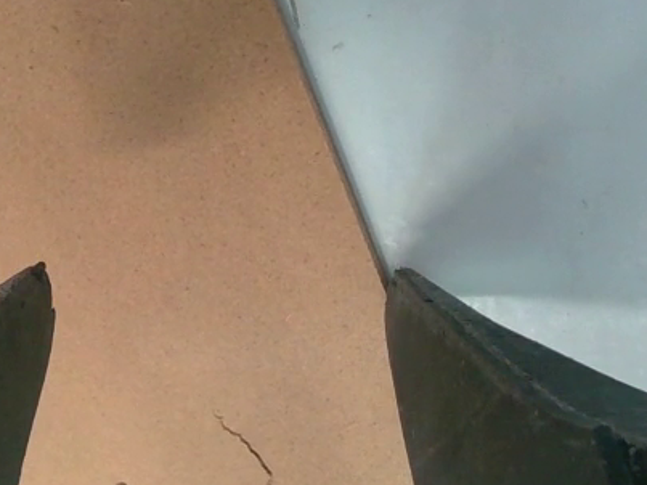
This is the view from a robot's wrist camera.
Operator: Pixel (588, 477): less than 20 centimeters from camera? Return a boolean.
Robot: True
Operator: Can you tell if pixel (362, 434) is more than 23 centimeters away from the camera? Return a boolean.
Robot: False
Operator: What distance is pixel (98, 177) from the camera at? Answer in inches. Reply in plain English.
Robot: The camera is separated from pixel (98, 177) by 6.6 inches.
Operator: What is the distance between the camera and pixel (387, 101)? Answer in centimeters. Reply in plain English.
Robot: Pixel (387, 101) lies at roughly 13.5 centimeters from the camera.
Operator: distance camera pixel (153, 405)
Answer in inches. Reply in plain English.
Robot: From where the picture was taken, pixel (153, 405) is about 8.1 inches away.
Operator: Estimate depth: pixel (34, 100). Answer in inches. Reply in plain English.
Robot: Seen from the camera, pixel (34, 100) lies at a depth of 6.4 inches.
